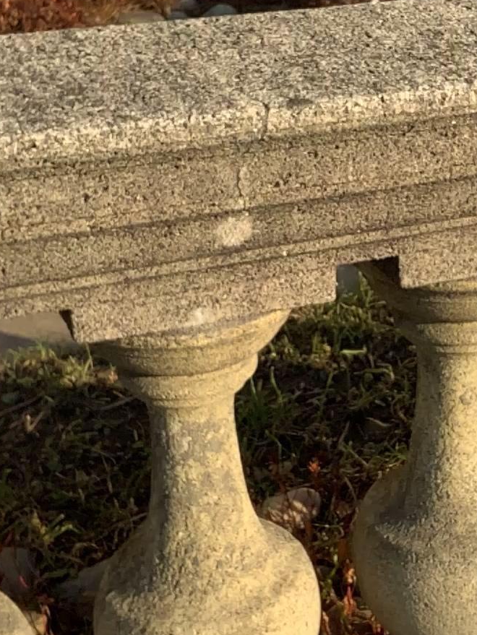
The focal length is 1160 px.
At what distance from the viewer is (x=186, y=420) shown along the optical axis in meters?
0.96

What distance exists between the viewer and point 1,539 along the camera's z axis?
1636 mm

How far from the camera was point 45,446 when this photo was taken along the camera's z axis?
189 cm

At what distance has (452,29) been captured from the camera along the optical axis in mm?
825

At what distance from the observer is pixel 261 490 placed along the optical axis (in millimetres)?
1716

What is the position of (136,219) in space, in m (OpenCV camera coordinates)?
(-0.07, -0.06, 0.76)

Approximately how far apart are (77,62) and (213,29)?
0.11m

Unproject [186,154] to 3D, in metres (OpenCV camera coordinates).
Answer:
(-0.03, -0.10, 0.73)

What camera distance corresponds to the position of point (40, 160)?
70 cm

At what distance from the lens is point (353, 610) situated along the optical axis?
1.31 metres

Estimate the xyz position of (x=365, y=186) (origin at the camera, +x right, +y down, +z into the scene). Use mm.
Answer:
(88, -91, 802)

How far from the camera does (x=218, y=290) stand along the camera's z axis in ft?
2.83

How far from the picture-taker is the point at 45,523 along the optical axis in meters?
1.66
